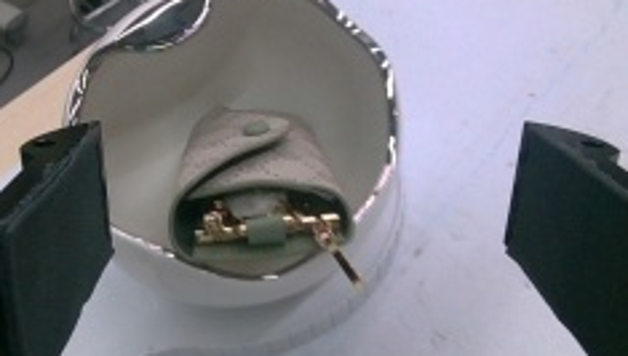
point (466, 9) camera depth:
37.6 centimeters
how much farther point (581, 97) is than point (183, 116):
5.1 centimeters
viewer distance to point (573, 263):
9.3 centimeters
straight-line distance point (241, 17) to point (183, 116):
5.7 centimeters
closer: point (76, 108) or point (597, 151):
point (597, 151)
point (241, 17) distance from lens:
25.2 centimeters
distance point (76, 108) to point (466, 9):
26.2 centimeters
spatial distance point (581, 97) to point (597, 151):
25.6 centimeters
